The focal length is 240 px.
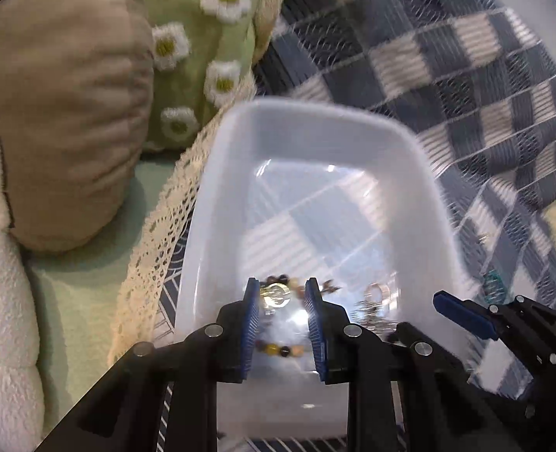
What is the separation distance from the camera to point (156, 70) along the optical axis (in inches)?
6.44

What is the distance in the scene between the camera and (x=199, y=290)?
135mm

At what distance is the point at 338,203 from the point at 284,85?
163 millimetres

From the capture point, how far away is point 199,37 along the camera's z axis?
15.0cm

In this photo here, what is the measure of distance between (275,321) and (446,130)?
0.36m

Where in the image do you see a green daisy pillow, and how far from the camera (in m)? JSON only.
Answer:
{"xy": [201, 46], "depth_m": 0.157}

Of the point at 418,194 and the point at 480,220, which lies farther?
the point at 480,220

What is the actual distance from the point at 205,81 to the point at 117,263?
0.644 ft

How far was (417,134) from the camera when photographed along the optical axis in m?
0.30

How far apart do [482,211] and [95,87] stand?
47.2 cm

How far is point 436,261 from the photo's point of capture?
0.18 meters

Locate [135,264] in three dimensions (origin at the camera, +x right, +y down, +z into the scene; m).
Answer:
(-0.123, 0.033, 0.179)

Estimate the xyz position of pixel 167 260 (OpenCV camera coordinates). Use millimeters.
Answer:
(-100, 31, 200)

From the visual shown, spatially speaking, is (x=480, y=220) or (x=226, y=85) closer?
(x=226, y=85)

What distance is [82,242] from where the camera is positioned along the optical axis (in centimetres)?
17.7

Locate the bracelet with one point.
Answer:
[279,351]

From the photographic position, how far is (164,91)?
0.18 m

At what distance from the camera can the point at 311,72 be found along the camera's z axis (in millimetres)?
257

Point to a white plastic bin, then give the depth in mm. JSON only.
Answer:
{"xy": [217, 209], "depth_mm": 167}

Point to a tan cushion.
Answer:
[61,108]

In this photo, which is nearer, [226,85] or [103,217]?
[103,217]
